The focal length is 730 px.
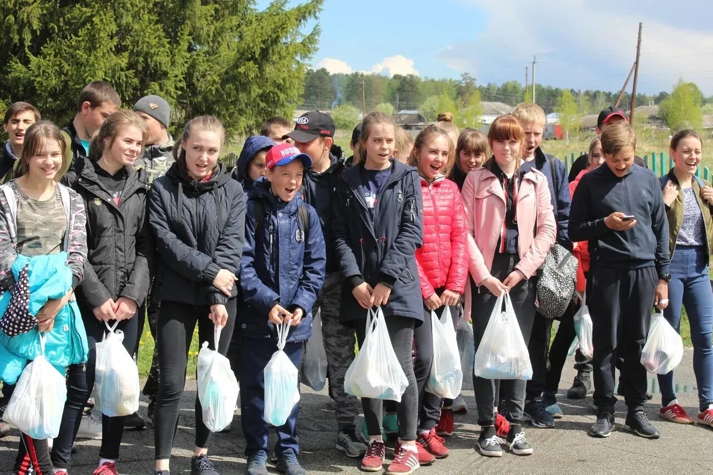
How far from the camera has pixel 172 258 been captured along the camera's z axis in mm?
3959

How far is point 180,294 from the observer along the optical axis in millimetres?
3992

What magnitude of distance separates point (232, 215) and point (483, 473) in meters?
2.14

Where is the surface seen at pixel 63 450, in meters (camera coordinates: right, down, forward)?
(-1.59, 1.16, 3.93)

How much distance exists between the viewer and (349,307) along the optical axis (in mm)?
4484

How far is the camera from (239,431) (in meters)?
5.05

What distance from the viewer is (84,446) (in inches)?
180

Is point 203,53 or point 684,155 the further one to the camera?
point 203,53

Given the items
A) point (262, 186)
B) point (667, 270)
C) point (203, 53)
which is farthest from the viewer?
point (203, 53)

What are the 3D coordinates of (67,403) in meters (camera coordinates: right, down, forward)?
(-1.58, 0.91, 3.96)

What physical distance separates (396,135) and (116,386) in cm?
235

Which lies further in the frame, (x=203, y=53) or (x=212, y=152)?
(x=203, y=53)

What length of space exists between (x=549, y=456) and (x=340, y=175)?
2.24 m

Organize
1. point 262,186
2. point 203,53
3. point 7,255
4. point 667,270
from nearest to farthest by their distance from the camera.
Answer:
point 7,255 → point 262,186 → point 667,270 → point 203,53

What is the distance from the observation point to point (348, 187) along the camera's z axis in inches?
177

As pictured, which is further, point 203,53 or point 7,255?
point 203,53

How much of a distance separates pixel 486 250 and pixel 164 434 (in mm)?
2303

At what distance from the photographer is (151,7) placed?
771 inches

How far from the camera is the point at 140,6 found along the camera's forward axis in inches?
753

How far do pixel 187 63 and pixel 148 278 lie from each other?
17.1 m

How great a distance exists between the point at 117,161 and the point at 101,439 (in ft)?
6.14

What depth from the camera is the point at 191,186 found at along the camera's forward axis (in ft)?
13.4

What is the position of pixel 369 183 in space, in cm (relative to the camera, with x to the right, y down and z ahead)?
(8, -33, 450)
